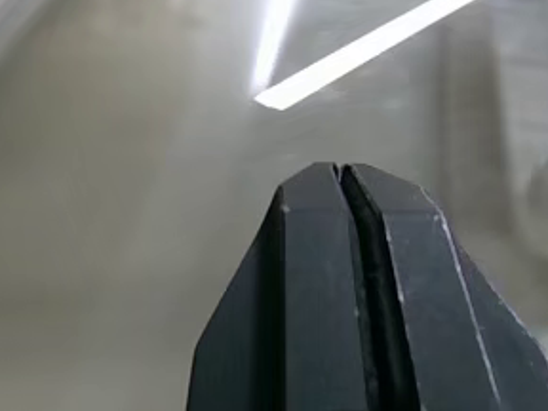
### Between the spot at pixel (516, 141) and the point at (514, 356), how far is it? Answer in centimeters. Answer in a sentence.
The vector from the point at (514, 356) to the spot at pixel (516, 141) has a length of 14.3 centimetres.

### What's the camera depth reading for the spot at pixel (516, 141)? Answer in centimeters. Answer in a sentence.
The range from the camera to the spot at pixel (516, 141) is 19.7 centimetres.

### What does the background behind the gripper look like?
It is a blurry, greyish-beige, shiny-looking surface with bright streaks of light on it.

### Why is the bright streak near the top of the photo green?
The bright streak near the top is not green; it is white.

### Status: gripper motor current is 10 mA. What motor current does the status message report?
10 mA

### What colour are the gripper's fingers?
The gripper's fingers are dark grey, close to black.

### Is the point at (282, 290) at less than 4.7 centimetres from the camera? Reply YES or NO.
NO

